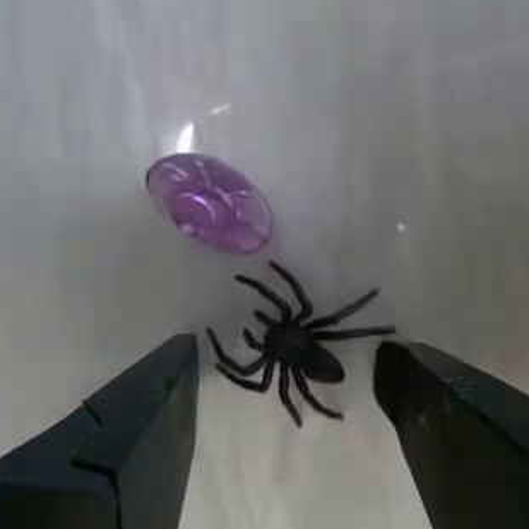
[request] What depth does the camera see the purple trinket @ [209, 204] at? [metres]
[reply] The purple trinket @ [209, 204] has a depth from the camera of 0.098 m.
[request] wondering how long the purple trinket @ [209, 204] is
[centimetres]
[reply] Tip to tip, the purple trinket @ [209, 204] measures about 2.4 cm.
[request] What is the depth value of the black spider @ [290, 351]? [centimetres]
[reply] From the lens, the black spider @ [290, 351] is about 10.4 cm away.
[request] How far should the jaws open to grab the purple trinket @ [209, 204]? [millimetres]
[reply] Side to side, the width of the purple trinket @ [209, 204] is about 14 mm.
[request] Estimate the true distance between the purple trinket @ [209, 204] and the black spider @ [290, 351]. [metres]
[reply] Between the purple trinket @ [209, 204] and the black spider @ [290, 351], the distance is 0.031 m.
